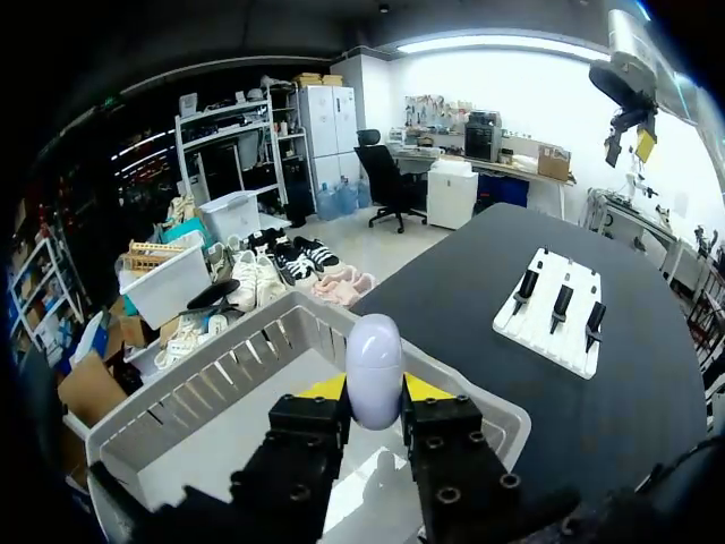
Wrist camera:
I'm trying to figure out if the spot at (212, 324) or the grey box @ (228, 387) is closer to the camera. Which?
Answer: Going with the grey box @ (228, 387).
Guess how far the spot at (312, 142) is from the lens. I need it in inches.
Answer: The spot at (312, 142) sits about 104.1 inches away.
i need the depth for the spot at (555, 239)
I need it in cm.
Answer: About 49.8 centimetres.
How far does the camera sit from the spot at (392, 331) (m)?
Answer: That's 0.101 metres.
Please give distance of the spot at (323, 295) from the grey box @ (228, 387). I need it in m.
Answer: Looks like 0.455 metres.
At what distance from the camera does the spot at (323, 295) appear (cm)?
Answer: Its depth is about 64.5 centimetres.
